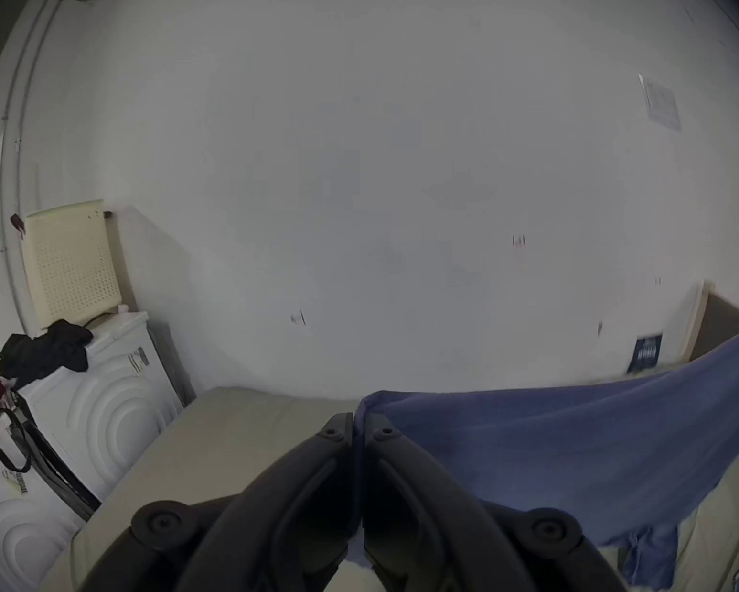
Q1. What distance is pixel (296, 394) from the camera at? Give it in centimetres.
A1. 89.3 cm

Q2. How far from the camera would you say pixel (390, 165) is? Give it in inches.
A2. 24.4 in

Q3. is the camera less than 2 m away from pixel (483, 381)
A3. Yes

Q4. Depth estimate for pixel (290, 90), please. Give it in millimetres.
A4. 577 mm

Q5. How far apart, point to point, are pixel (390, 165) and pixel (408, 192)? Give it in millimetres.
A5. 82 mm

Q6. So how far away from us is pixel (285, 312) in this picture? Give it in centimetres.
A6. 79.8 cm

